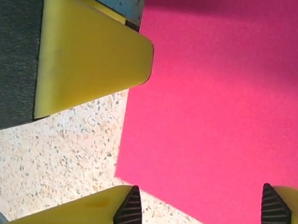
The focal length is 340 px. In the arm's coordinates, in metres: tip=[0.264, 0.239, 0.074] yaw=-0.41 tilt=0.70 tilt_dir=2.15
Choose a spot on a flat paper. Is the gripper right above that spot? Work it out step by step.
Flat paper: at (264, 15)
Going straight down, the gripper lands at: (288, 143)
Error right in the picture ~ -0.011 m
Error up in the picture ~ 0.055 m
Picture right, in the arm's axes = (cos(yaw), sin(yaw)) = (cos(-0.41), sin(-0.41)) = (0.917, -0.399)
Picture up, in the arm's axes = (-sin(yaw), cos(yaw)) = (0.399, 0.917)
Move = error right * picture right + error up * picture up = -0.011 * (0.917, -0.399) + 0.055 * (0.399, 0.917) = (0.012, 0.055) m
Goal = tip + move = (0.264, 0.239) + (0.012, 0.055) = (0.276, 0.294) m
Distance to move = sqrt(0.012**2 + 0.055**2) = 0.056 m
Lined up (within 0.02 m)? 0.056 >= 0.02, so no
